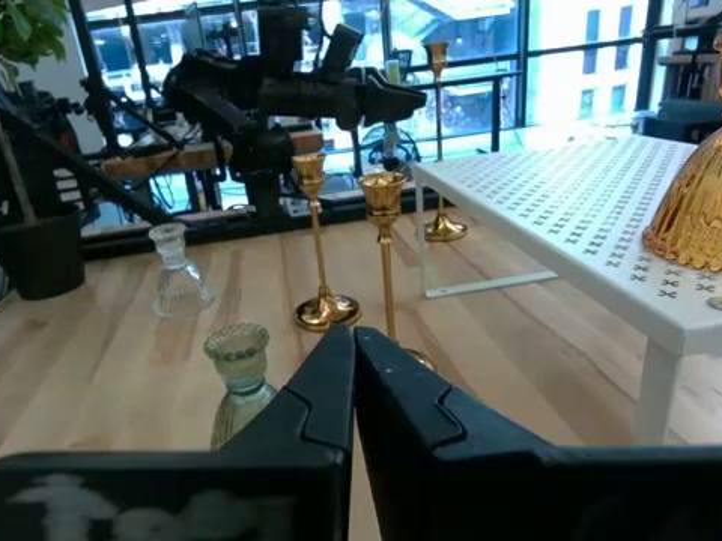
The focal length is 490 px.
Of the spot at [561, 134] and the spot at [18, 134], the camera is farther from the spot at [561, 134].
Looking through the camera, the spot at [576, 394] is about 357mm away.
The direct distance between the spot at [30, 176] and the spot at [71, 181] works out to 73mm.
